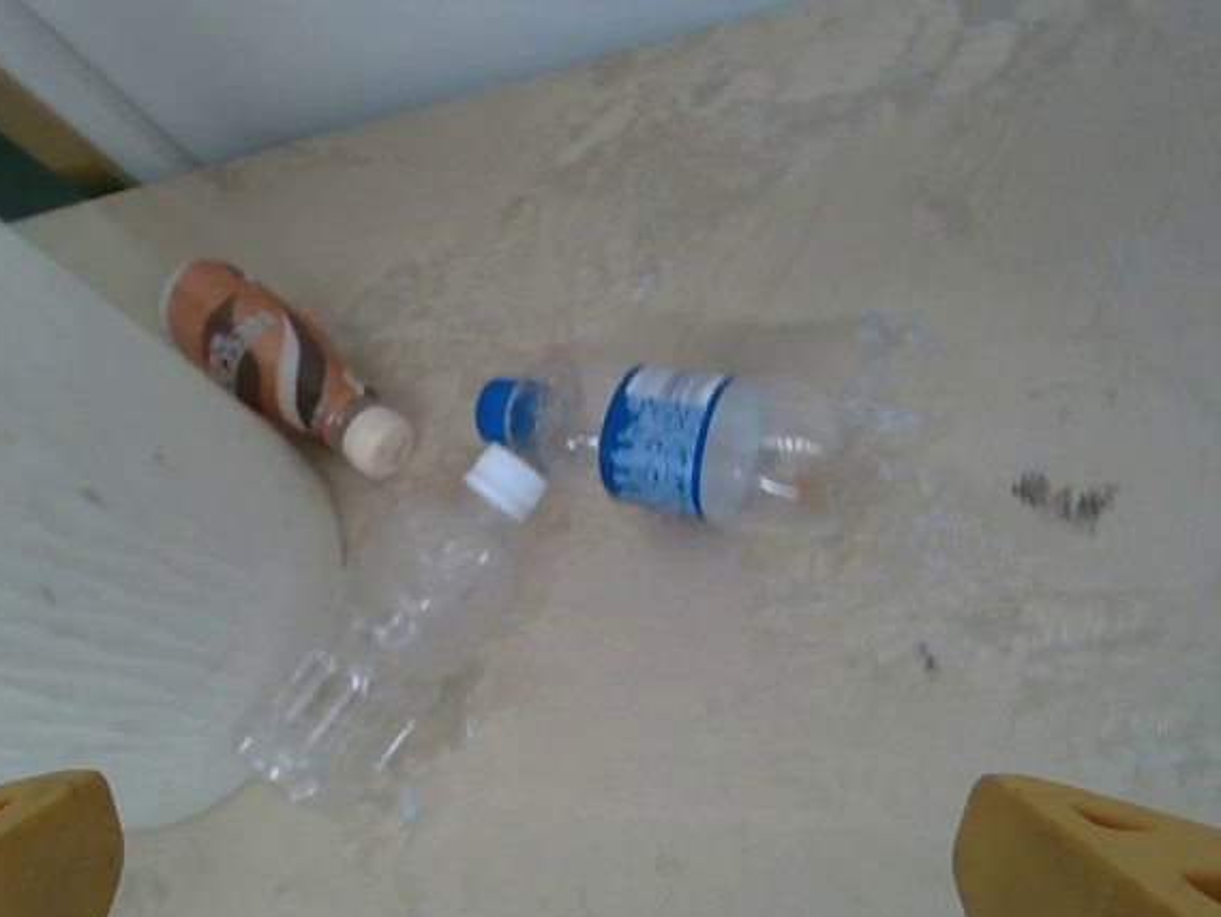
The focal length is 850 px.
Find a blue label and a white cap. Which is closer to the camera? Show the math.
Blue label: at (660, 408), depth ≈ 30.6 cm
White cap: at (500, 476), depth ≈ 34.4 cm
Comparison: 30.6 < 34.4
Closer: blue label
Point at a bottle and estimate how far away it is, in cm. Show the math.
Position in the image: (429, 588)
Edges: (278, 787), (521, 463)
Span in the image = √((521 − 278)² + (787 − 463)²) = 405 px
Physical span ≈ 16.0 cm
Distance = focal length × physical span / span in the image = 850 × 16.0 / 405 = 33.6 cm
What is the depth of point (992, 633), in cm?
29.1
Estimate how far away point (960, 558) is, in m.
0.303
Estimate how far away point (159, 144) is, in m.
0.610
